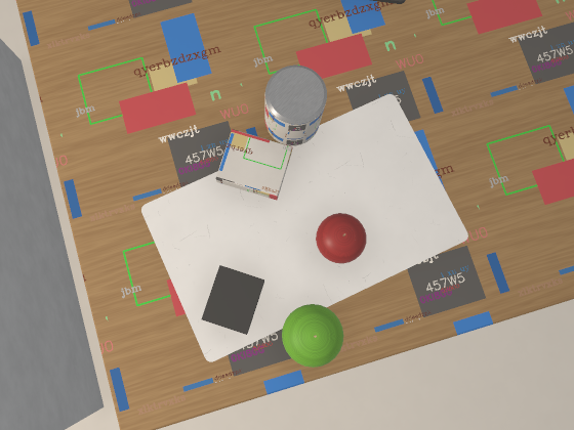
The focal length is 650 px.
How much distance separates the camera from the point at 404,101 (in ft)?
2.917

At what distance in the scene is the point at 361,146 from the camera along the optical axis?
87.5 centimetres

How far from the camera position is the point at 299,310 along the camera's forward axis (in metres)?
0.789

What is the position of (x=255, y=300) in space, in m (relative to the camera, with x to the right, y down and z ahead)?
(-0.037, 0.102, 0.779)

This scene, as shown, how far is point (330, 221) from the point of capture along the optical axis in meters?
0.808

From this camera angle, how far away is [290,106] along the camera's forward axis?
0.766 meters

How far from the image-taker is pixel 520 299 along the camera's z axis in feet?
2.803

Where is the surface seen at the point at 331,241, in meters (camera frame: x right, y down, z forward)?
(0.054, 0.032, 0.799)

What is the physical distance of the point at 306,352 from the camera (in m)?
0.769

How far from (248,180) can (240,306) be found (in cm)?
16.3

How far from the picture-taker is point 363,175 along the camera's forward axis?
0.869 m

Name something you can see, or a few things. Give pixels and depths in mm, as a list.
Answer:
- box (254, 164): 838 mm
- can (294, 104): 766 mm
- block (233, 299): 778 mm
